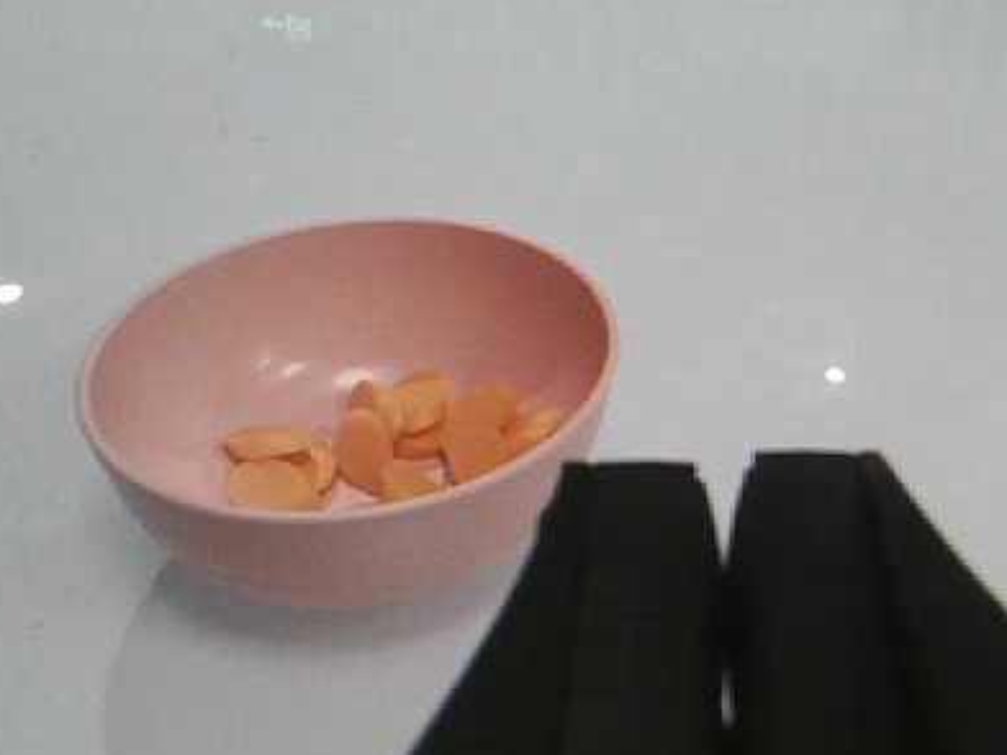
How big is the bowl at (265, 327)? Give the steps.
Physical size ≈ 12.2 cm
Opposite edges: (78, 413), (602, 413)
Size in the image = 602 - 78 = 524 px
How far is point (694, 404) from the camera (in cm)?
40.8
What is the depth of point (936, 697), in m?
0.08
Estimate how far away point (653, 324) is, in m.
0.45
